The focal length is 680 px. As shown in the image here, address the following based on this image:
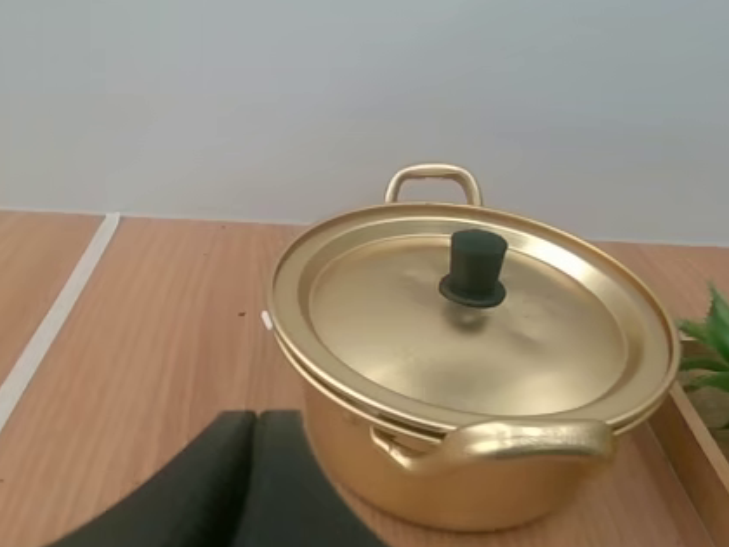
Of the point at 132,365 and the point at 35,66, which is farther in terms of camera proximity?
the point at 35,66

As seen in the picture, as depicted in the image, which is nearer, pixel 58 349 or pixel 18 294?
pixel 58 349

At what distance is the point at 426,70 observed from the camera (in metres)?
0.44

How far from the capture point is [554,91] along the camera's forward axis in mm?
448

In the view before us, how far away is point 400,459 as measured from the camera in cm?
23.5

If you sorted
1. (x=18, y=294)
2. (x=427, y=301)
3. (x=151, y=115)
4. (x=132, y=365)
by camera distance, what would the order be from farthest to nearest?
(x=151, y=115), (x=18, y=294), (x=132, y=365), (x=427, y=301)

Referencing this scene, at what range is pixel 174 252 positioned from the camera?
17.67 inches

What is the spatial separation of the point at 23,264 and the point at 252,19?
21.1cm

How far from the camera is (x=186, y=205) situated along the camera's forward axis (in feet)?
1.59

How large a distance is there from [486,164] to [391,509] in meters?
0.28

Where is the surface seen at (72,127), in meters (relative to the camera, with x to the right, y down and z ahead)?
(-0.198, -0.099, 0.450)

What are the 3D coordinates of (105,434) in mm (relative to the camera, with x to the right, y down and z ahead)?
(-119, 74, 303)

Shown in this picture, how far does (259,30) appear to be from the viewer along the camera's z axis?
421mm

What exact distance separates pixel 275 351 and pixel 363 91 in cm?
18.6

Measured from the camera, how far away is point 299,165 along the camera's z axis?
1.545 ft

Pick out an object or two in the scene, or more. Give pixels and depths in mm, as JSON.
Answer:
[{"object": "black knob", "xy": [476, 268], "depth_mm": 275}]

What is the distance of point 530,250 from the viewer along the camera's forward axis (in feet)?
1.12

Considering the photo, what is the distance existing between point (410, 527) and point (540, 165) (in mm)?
288
